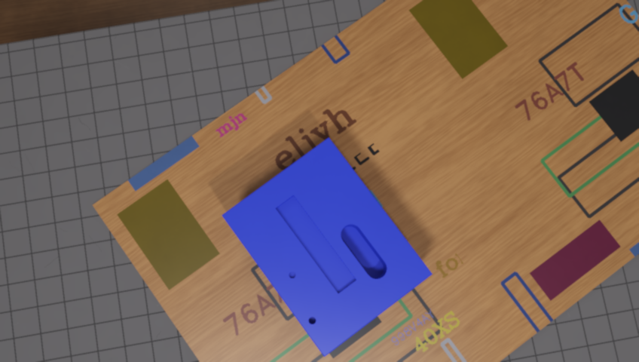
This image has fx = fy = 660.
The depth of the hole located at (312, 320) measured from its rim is 0.010 meters.
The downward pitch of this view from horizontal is 82 deg.
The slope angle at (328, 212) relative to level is 0 deg.
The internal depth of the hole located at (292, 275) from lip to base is 0.004 meters.
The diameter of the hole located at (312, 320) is 0.005 meters.
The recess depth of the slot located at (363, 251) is 0.021 meters.
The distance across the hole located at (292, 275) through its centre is 0.005 meters.
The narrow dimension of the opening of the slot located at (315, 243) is 0.016 meters.
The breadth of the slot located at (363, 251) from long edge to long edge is 0.015 meters.
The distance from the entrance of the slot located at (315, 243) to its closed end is 0.004 meters.
